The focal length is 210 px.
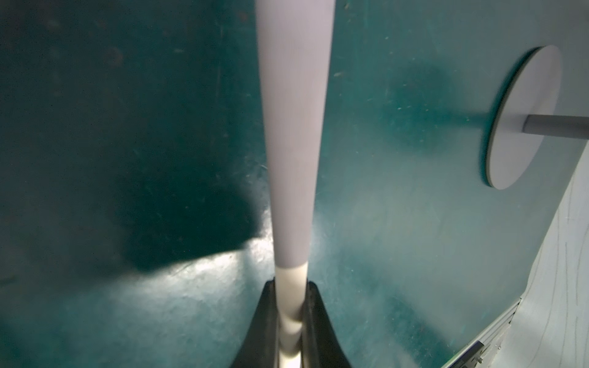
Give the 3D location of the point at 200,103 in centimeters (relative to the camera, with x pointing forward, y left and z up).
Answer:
(8.0, 3.5, 2.7)

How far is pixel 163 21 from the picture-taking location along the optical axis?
0.07m

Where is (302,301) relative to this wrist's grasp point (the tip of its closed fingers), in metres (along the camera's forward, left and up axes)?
(-0.023, -0.004, 0.010)

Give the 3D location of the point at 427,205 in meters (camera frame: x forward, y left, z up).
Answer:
(0.180, -0.119, -0.022)

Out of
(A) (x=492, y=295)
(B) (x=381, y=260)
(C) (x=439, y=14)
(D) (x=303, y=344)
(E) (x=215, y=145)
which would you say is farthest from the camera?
(A) (x=492, y=295)

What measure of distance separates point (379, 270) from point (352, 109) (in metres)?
0.13

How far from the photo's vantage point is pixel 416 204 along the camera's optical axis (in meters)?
0.17

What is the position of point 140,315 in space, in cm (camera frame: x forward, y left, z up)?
(9.2, 6.7, -5.8)

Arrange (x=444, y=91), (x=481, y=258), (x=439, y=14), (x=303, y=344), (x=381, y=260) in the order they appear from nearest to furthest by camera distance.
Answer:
(x=303, y=344) < (x=439, y=14) < (x=444, y=91) < (x=381, y=260) < (x=481, y=258)

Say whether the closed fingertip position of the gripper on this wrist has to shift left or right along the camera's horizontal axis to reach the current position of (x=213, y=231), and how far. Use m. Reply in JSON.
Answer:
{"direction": "left", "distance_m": 0.037}

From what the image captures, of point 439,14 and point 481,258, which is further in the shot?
point 481,258

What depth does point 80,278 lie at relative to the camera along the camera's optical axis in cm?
7.8

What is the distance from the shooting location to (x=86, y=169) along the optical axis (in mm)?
70

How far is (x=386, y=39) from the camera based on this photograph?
0.362ft

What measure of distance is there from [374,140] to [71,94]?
5.33 inches

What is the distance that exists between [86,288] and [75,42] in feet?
0.27

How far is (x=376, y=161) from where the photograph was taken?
13.5 centimetres

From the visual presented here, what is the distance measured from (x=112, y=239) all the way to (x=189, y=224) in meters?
0.03

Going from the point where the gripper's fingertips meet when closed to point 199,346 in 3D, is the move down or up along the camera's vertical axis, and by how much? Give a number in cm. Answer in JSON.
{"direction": "down", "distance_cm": 3.4}

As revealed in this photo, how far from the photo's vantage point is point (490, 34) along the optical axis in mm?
152

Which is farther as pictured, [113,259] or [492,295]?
[492,295]

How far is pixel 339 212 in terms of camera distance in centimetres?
13.2

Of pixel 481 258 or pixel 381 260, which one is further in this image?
pixel 481 258

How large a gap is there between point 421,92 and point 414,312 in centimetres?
22.4

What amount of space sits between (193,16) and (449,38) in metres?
0.15

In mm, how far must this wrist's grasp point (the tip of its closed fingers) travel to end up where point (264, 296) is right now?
28

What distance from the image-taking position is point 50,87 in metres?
0.06
